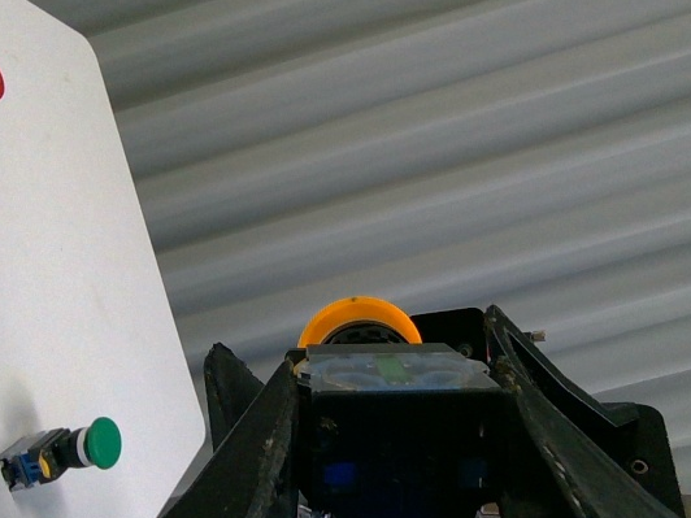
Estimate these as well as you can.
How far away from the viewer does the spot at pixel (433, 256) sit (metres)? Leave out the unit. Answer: 0.89
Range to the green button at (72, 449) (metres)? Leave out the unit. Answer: 0.36
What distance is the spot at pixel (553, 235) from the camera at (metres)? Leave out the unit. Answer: 0.90
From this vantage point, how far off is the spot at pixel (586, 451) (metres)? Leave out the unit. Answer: 0.07
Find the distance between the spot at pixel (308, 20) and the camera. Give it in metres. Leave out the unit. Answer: 0.84
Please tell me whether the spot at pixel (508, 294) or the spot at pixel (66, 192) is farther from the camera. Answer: spot at pixel (508, 294)
